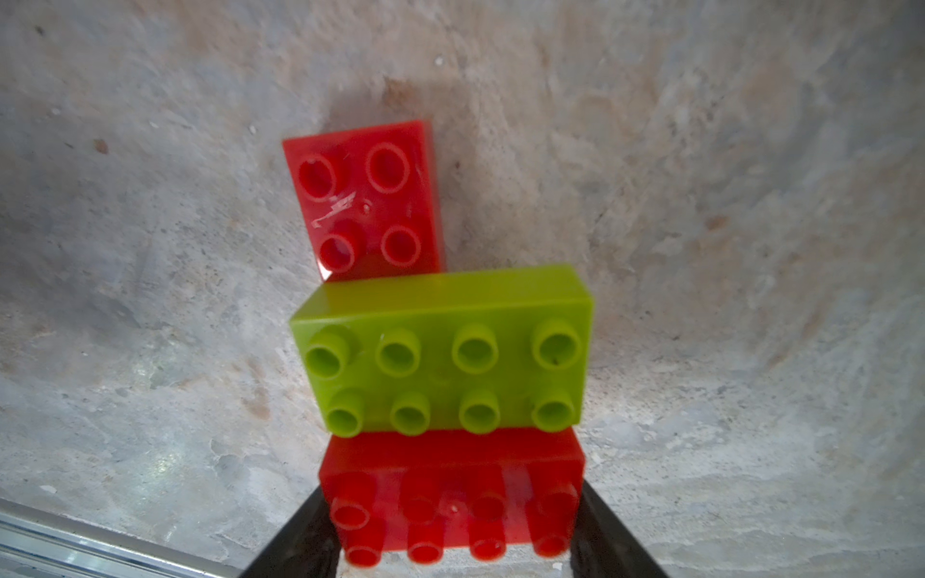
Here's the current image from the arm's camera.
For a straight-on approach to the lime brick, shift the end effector 0 inches left and 2 inches up.
